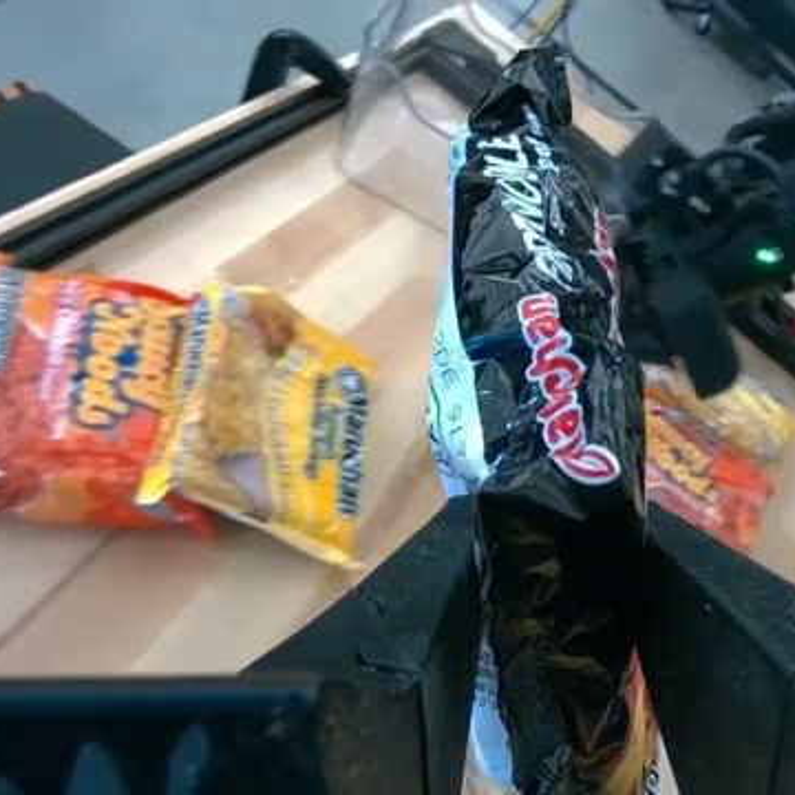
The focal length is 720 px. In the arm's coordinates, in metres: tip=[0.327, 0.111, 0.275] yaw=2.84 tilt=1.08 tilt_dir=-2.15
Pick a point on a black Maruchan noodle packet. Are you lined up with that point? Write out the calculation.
Black Maruchan noodle packet: at (535, 376)
Going straight down, the gripper lands at: (556, 529)
Offset right in the image ≈ -0.012 m
Offset up in the image ≈ 0.013 m
Image right, in the arm's axes = (cos(yaw), sin(yaw)) = (cos(2.84), sin(2.84)) = (-0.955, 0.297)
Image up, in the arm's axes = (-sin(yaw), cos(yaw)) = (-0.297, -0.955)
Move = offset right × image right + offset up × image up = -0.012 × (-0.955, 0.297) + 0.013 × (-0.297, -0.955) = (0.008, -0.016) m
New position = tip + move = (0.327, 0.111) + (0.008, -0.016) = (0.335, 0.095) m
Length of the move = √(0.008² + (-0.016)²) = 0.018 m
Lined up (within 0.02 m)? 0.018 < 0.02, so yes
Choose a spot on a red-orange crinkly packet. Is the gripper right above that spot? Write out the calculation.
Red-orange crinkly packet: at (45, 449)
Going straight down, the gripper lands at: (556, 529)
Offset right in the image ≈ -0.112 m
Offset up in the image ≈ 0.123 m
Image right, in the arm's axes = (cos(yaw), sin(yaw)) = (cos(2.84), sin(2.84)) = (-0.955, 0.297)
Image up, in the arm's axes = (-sin(yaw), cos(yaw)) = (-0.297, -0.955)
Move = offset right × image right + offset up × image up = -0.112 × (-0.955, 0.297) + 0.123 × (-0.297, -0.955) = (0.070, -0.151) m
New position = tip + move = (0.327, 0.111) + (0.070, -0.151) = (0.397, -0.040) m
Length of the move = √(0.070² + (-0.151)²) = 0.166 m
Lined up (within 0.02 m)? 0.166 ≥ 0.02, so no
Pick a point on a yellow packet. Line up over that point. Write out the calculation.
Yellow packet: at (259, 442)
Going straight down, the gripper lands at: (556, 529)
Offset right in the image ≈ -0.026 m
Offset up in the image ≈ 0.147 m
Image right, in the arm's axes = (cos(yaw), sin(yaw)) = (cos(2.84), sin(2.84)) = (-0.955, 0.297)
Image up, in the arm's axes = (-sin(yaw), cos(yaw)) = (-0.297, -0.955)
Move = offset right × image right + offset up × image up = -0.026 × (-0.955, 0.297) + 0.147 × (-0.297, -0.955) = (-0.019, -0.148) m
New position = tip + move = (0.327, 0.111) + (-0.019, -0.148) = (0.308, -0.037) m
Length of the move = √((-0.019)² + (-0.148)²) = 0.149 m
Lined up before the move (within 0.02 m)? 0.149 ≥ 0.02, so no
